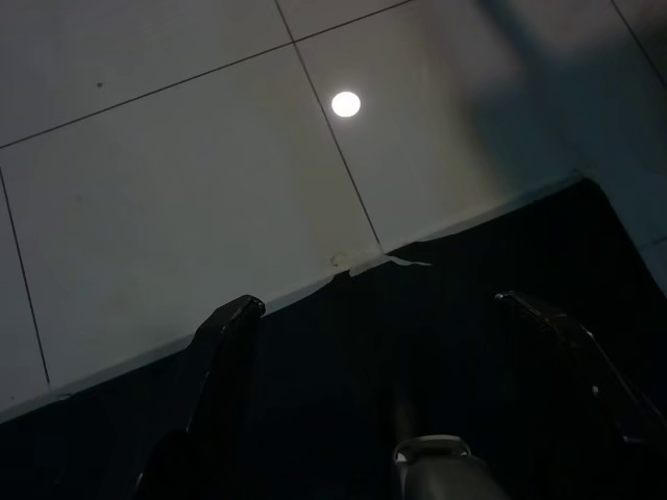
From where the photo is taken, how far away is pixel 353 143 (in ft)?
2.40

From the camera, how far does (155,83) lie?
2.582 ft

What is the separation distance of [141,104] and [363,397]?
650 millimetres

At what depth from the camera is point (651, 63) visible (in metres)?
0.79

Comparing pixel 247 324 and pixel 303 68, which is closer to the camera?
pixel 247 324

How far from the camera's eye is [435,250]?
27.16 inches

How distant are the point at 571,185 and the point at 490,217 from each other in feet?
0.53

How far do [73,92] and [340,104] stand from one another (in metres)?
0.51

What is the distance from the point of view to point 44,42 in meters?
0.82

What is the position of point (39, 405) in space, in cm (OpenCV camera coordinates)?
(-44.4, 23.1, 62.5)

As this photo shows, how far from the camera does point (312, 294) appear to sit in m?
0.66

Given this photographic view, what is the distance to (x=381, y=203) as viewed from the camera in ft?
2.34

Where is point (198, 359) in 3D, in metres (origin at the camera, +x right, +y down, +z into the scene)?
(-0.027, 0.021, 0.080)

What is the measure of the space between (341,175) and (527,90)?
0.41 metres

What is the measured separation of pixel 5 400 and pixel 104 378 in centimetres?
14.6

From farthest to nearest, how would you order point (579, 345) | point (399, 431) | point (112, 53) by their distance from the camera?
point (112, 53)
point (399, 431)
point (579, 345)

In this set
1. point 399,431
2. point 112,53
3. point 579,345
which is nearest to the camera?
point 579,345

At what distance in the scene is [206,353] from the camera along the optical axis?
0.08 metres

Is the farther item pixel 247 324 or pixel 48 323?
pixel 48 323

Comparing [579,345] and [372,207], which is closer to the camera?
[579,345]

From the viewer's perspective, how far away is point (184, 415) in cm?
6.9

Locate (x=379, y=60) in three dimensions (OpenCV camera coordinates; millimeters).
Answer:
(75, -348, 784)

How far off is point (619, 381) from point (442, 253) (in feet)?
2.05
